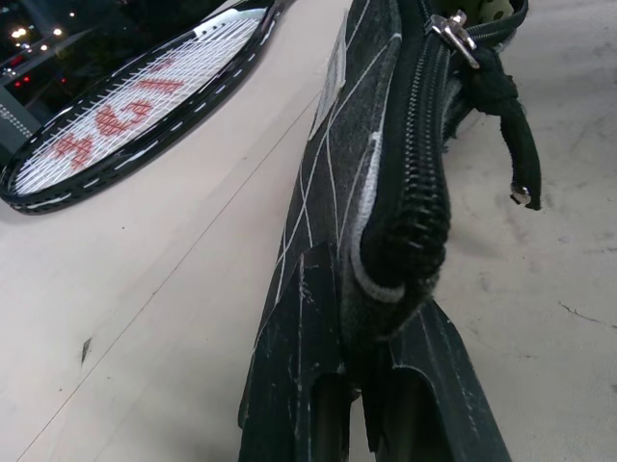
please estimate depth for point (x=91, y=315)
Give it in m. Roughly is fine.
Close to 0.22 m.
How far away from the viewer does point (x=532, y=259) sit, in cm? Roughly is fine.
Roughly 14 cm.
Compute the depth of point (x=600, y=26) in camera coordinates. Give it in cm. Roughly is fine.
Close to 22 cm.
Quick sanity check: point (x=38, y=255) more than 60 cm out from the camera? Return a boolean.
False
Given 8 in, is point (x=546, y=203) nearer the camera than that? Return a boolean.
True
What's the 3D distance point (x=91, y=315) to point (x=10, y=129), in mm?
Straight line: 533 mm.
